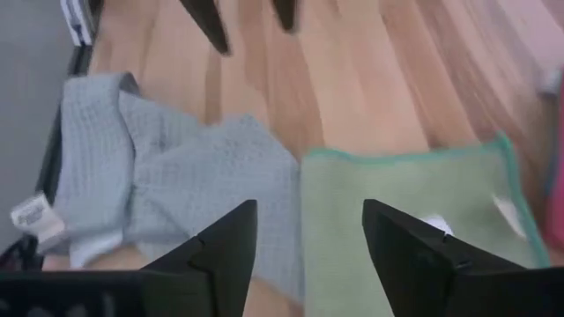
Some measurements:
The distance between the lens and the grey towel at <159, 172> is twenty-three centimetres.
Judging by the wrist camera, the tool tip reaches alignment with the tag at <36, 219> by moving down.
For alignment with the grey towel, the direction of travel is left.
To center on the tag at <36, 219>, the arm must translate left.
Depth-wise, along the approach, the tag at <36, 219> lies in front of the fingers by nine centimetres.
